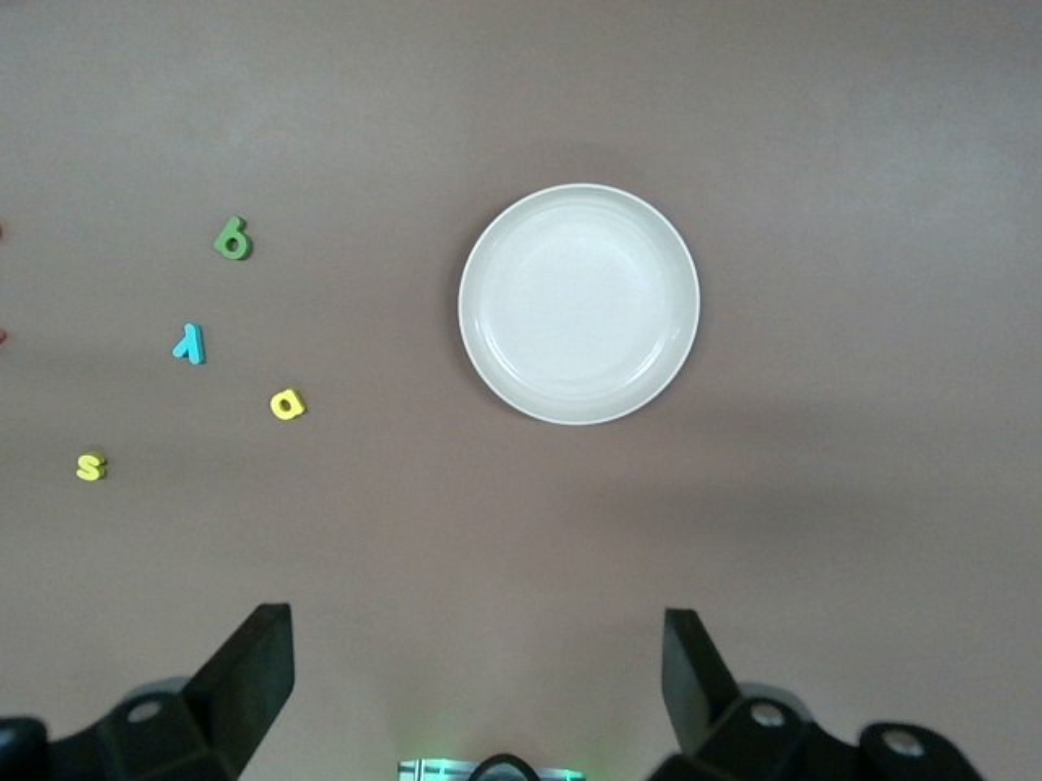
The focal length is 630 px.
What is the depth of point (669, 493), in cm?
58.4
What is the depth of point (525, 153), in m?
0.513
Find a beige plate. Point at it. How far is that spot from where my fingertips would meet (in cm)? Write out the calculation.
Where the fingertips would meet: pixel (483, 622), depth: about 16.4 cm
Beige plate: pixel (578, 305), depth: about 53.9 cm
Ahead = object depth - fingertip depth = 53.9 - 16.4 = 37.5 cm
Right of the fingertips: about 5.7 cm
Down from the fingertips: about -13.5 cm
Distance = sqrt(ahead^2 + right^2 + down^2) = sqrt(37.5^2 + 5.7^2 + (-13.5)^2) = 40.3 cm
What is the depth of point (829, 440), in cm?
57.2
